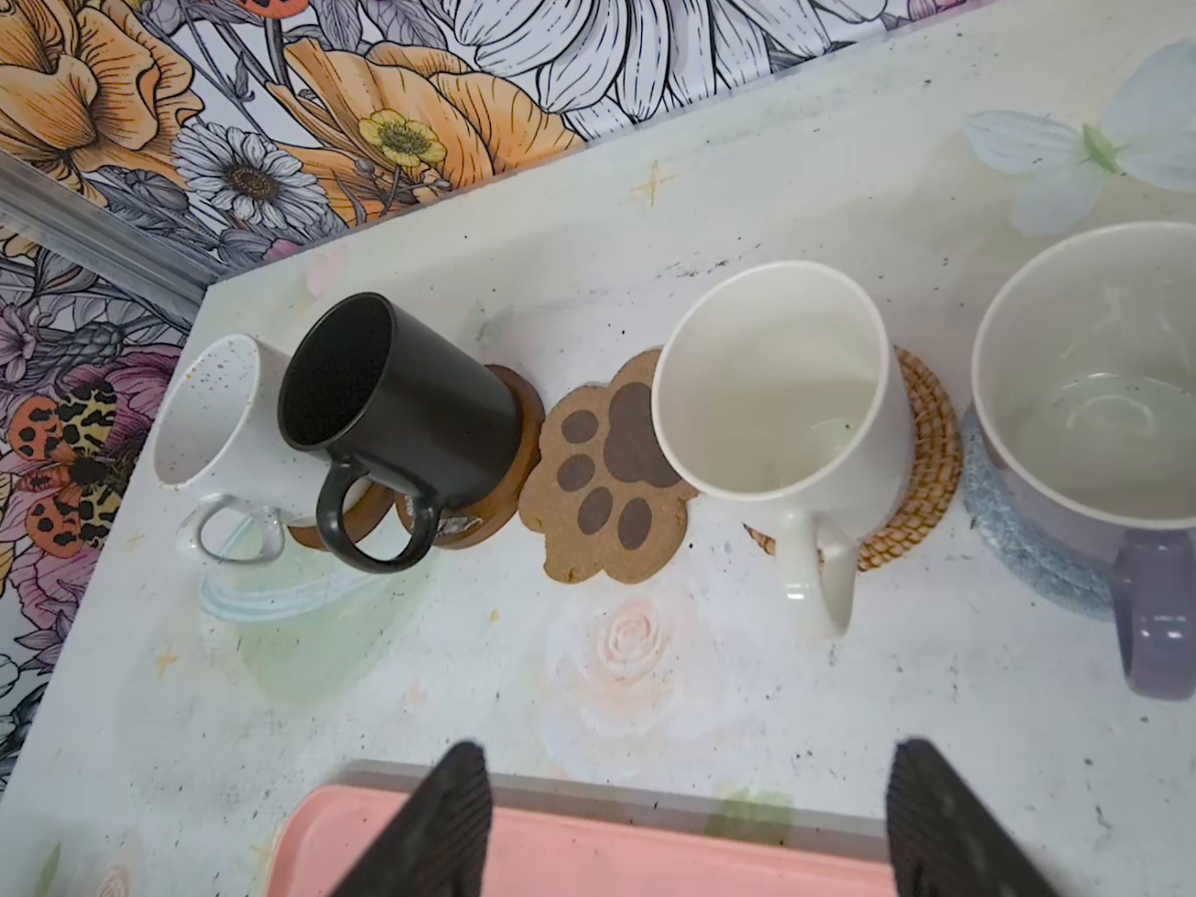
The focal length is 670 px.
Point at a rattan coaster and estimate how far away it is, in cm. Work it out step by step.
Pixel: (937, 430)
Opposite edges: (903, 553), (936, 376)
Size in the image = √((936 - 903)² + (553 - 376)²) = 180 px
Physical size ≈ 7.5 cm
Distance from the camera = focal length × physical size / size in the image = 670 × 7.5 / 180 = 27.9 cm
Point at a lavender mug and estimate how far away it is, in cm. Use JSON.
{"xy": [1183, 376], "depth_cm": 23.7}
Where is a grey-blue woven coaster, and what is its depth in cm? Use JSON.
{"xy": [1070, 581], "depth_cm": 24.9}
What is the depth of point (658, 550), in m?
0.33
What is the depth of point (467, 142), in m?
0.54
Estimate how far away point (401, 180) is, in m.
0.58
